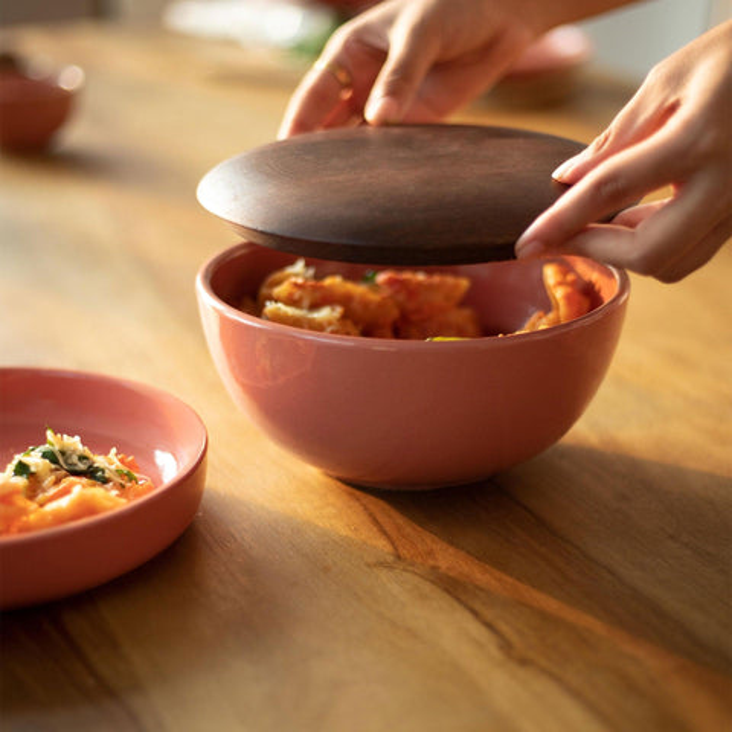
Let me know the depth of the bowl rim seen at column 397, row 342. Give it in millimetres. Estimated at 704 millimeters.
Roughly how far is the round wooden lid seen at column 391, row 192 from the red ceramic dish seen at column 414, row 378 in the actual scene? Give it in millimetres. 76 millimeters
Guess the length of the bowl rim seen at column 397, row 342. Give it in millimetres. 181 millimeters.
